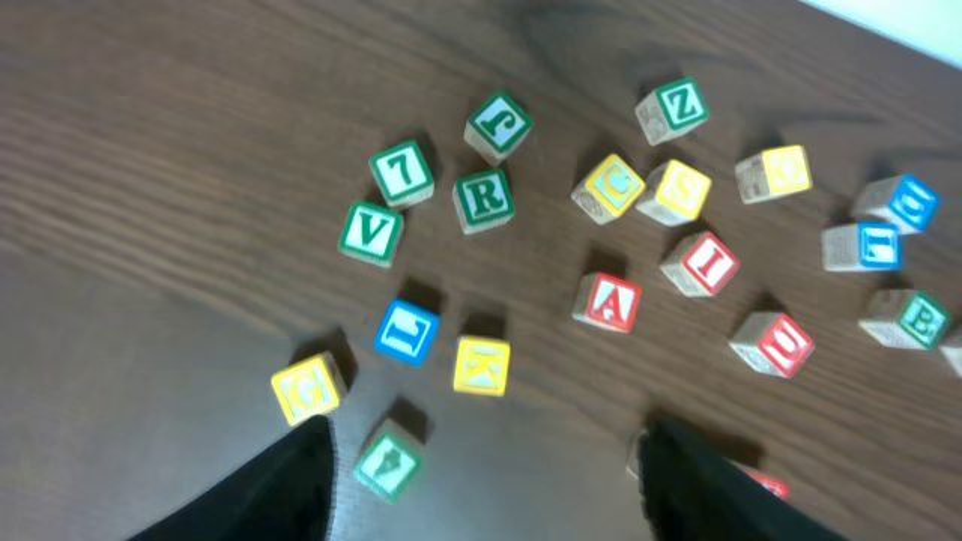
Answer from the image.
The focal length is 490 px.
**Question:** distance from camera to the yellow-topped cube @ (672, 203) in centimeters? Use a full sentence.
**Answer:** The yellow-topped cube @ (672, 203) has a depth from the camera of 30.5 centimeters.

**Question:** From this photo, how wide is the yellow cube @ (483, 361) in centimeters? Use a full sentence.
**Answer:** For the yellow cube @ (483, 361), the width is 3.0 centimeters.

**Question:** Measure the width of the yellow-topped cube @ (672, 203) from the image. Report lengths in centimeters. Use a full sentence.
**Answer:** The yellow-topped cube @ (672, 203) is approximately 3.5 centimeters in width.

